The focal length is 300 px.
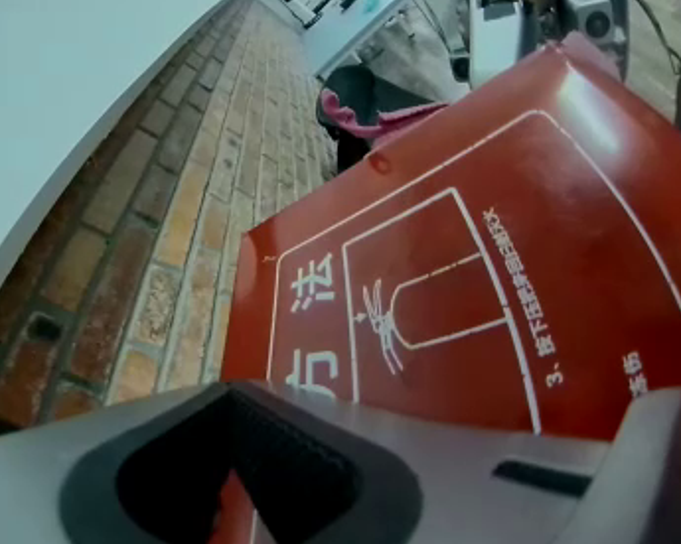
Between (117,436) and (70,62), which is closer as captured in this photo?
(117,436)

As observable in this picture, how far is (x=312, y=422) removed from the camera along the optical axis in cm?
8.3

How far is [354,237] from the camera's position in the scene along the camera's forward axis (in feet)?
0.459

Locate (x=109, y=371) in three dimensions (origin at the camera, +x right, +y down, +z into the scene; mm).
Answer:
(-240, 121, 252)

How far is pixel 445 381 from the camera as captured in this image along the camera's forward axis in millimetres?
111

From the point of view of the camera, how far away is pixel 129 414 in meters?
0.068

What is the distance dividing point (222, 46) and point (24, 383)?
3.882ft

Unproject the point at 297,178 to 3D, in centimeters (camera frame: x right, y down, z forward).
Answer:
(-11.1, -26.1, 80.0)

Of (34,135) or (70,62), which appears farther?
(70,62)

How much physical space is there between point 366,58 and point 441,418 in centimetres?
281.1

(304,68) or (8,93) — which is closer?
(8,93)

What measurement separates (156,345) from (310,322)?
0.919ft

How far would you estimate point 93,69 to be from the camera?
21.1cm

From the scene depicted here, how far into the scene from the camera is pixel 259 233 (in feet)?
0.537

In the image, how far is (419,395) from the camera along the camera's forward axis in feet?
0.372

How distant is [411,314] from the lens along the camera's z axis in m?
0.124

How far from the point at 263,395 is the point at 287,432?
0.074 feet

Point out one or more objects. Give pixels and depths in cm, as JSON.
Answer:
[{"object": "red panel", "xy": [486, 282], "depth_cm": 11.6}]
